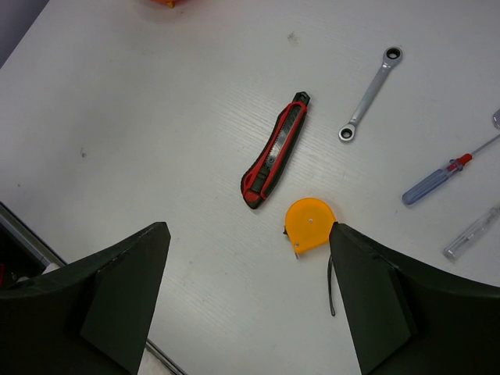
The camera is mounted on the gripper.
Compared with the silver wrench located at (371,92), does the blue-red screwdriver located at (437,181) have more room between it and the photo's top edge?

Yes.

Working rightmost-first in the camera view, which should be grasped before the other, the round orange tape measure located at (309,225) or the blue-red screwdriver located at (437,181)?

The blue-red screwdriver.

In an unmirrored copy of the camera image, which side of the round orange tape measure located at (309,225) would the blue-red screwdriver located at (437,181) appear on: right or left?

Right.

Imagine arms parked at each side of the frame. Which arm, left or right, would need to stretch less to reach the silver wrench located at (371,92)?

Right.

